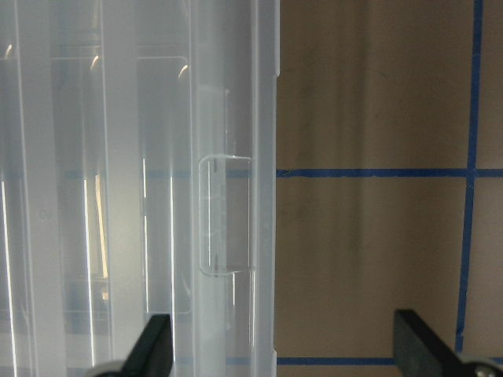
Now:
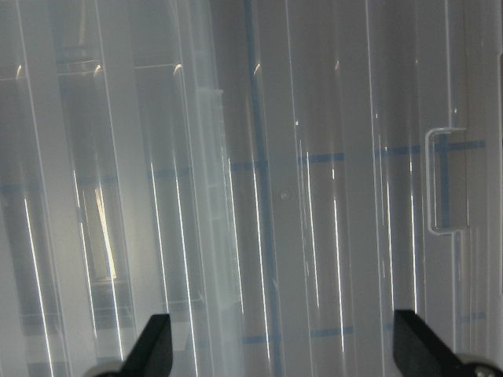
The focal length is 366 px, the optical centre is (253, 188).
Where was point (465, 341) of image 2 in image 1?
out of view
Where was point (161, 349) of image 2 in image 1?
on the gripper
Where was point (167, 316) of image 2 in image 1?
on the gripper
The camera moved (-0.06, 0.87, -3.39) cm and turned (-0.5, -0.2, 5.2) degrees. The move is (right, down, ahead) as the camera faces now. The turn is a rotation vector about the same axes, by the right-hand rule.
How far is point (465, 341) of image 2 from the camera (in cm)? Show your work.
In image 1: out of view, so can't triangulate
Depth by eye ≈ 51.2 cm
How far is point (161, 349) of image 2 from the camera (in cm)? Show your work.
In image 1: it moves with the camera, so can't triangulate
Depth by eye ≈ 13.0 cm
